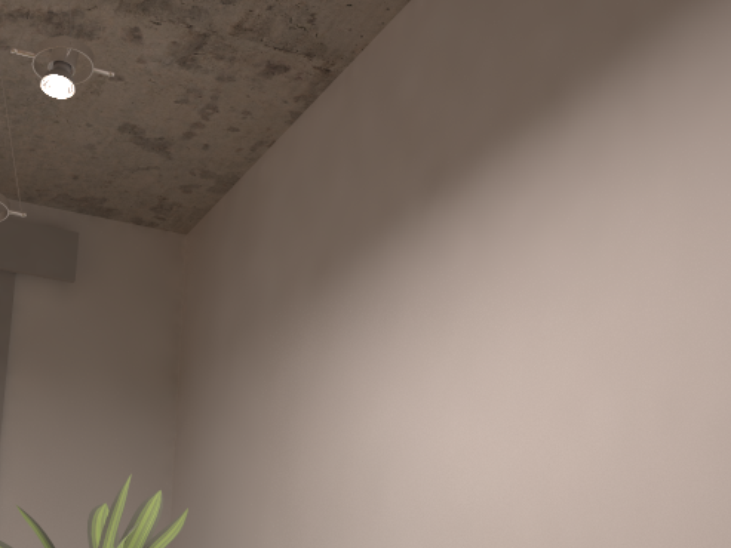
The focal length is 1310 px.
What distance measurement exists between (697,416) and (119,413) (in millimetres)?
2605

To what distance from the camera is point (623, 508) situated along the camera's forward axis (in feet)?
7.30

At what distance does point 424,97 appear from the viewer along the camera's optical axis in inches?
126

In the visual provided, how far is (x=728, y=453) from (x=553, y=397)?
48cm

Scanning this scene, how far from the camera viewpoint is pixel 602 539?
226 cm

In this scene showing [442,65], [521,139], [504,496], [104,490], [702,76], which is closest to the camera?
[702,76]

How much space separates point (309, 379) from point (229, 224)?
38.1 inches

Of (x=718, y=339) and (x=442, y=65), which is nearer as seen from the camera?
(x=718, y=339)

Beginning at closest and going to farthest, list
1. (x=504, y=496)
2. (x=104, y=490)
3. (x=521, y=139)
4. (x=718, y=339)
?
(x=718, y=339), (x=504, y=496), (x=521, y=139), (x=104, y=490)

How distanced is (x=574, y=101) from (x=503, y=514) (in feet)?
2.64

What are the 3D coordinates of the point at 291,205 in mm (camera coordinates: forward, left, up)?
(3827, 216, 197)

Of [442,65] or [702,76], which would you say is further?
[442,65]

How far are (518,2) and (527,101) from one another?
0.25 meters

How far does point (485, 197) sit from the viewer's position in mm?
2840

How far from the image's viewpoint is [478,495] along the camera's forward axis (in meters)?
2.63

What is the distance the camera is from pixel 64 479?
164 inches

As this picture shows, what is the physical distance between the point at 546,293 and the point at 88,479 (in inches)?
84.9

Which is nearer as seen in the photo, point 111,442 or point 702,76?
point 702,76

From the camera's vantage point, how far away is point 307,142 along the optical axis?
12.5 feet

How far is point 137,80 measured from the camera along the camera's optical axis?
3.70 meters

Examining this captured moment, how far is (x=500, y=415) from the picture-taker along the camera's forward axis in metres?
2.62

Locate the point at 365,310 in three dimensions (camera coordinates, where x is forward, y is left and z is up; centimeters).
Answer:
(326, 0, -9)

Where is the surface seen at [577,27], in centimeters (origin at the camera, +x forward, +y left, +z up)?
(266, -40, 47)
